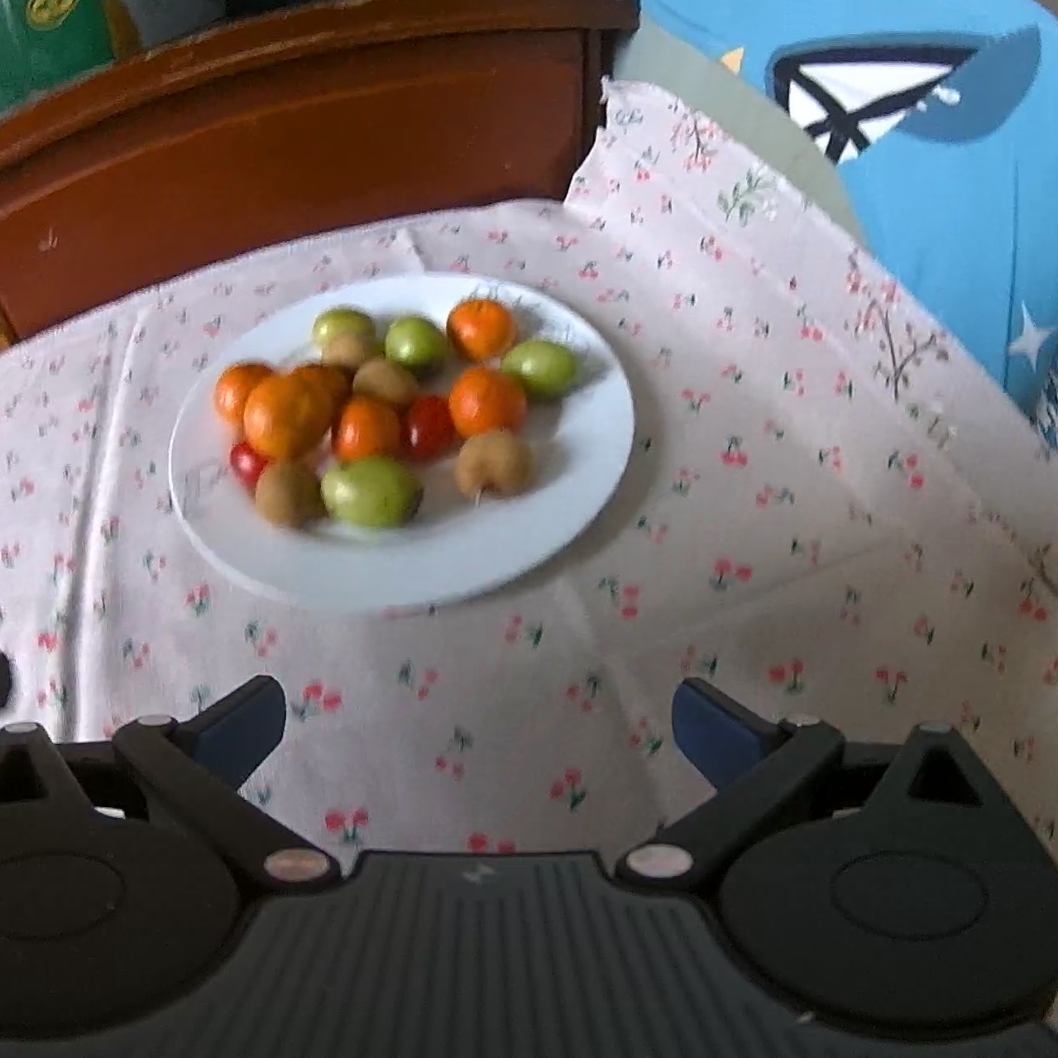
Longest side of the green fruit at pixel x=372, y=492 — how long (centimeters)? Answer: 3.7 centimeters
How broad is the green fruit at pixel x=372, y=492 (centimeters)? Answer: 2.6 centimeters
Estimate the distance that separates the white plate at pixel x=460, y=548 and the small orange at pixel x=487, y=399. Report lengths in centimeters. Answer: 6.1 centimeters
